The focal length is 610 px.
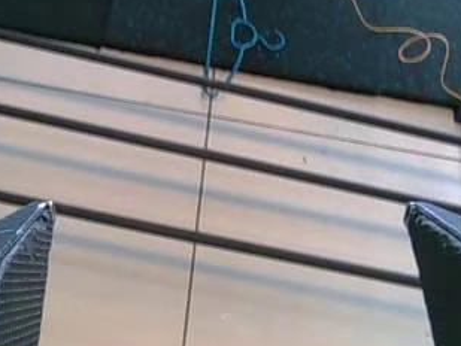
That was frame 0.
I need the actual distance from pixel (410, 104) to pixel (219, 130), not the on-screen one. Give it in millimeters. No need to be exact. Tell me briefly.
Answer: My estimate is 338 mm.
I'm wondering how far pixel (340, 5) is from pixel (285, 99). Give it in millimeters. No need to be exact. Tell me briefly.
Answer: Just about 236 mm.
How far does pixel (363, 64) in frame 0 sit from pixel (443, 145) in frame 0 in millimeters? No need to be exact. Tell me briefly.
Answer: Approximately 187 mm.
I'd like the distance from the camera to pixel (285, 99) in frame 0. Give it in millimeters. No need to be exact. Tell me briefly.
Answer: I'd estimate 949 mm.
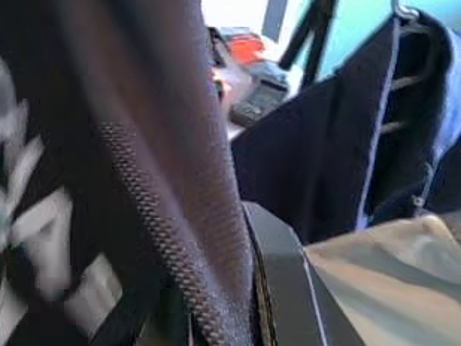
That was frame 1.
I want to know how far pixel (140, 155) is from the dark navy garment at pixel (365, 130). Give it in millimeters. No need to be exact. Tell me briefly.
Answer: About 460 mm apart.
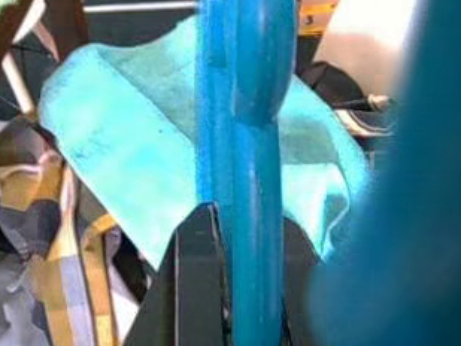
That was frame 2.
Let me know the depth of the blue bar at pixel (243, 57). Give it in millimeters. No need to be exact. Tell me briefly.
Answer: 68 mm, roughly.
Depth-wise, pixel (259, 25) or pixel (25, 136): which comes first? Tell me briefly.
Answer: Pixel (259, 25) is closer.
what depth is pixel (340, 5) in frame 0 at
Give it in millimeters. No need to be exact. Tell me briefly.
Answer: It's about 1055 mm away.
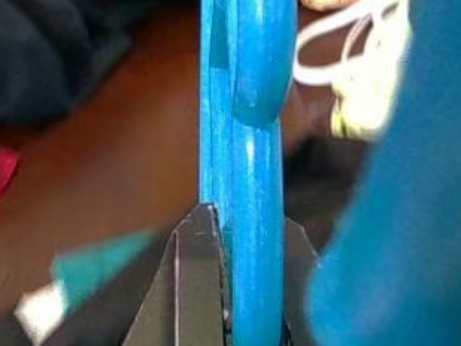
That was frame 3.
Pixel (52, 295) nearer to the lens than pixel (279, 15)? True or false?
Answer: false
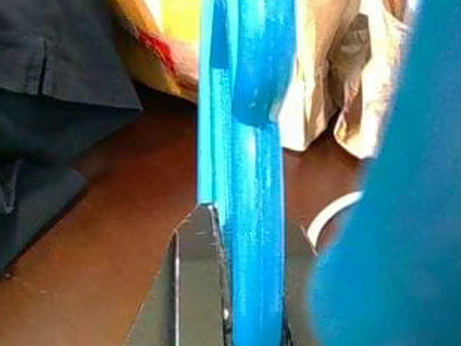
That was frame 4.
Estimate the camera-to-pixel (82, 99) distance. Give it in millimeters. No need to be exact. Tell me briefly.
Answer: The depth is 374 mm.
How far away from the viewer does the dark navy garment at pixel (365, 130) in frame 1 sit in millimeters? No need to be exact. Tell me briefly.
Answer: That's 529 mm.
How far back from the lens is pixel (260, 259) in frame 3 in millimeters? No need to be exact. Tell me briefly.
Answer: 68 mm, roughly.
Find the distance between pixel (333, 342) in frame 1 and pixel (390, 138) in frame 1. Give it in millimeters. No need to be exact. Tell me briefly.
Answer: About 512 mm, straight-line.
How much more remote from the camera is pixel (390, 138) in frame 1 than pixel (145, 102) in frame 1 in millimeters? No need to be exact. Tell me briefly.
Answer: The gap is 469 mm.
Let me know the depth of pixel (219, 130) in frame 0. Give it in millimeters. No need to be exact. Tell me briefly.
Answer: Estimated at 930 mm.
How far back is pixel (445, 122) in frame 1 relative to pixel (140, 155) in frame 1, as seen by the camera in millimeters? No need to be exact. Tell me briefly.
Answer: Looks like 451 mm.
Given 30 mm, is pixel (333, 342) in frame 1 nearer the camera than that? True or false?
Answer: false
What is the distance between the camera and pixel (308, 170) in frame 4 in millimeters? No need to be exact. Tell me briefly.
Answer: The depth is 445 mm.
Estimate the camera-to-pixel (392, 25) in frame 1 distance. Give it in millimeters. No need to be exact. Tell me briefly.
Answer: It's roughly 516 mm from the lens.
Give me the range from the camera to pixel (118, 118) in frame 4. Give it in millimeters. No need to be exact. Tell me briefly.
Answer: I'd say 415 mm.
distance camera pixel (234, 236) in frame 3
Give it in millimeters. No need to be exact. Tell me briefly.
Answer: It's roughly 69 mm from the lens.
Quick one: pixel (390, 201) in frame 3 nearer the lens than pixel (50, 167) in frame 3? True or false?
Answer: true
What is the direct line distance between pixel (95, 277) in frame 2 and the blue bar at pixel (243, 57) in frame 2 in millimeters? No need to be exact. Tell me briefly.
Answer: Estimated: 373 mm.
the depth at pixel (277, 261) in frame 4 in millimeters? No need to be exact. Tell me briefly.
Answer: Roughly 71 mm.
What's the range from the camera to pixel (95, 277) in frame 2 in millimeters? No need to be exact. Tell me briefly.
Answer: Looks like 418 mm.
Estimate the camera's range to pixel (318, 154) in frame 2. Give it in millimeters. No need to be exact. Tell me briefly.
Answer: Roughly 447 mm from the viewpoint.
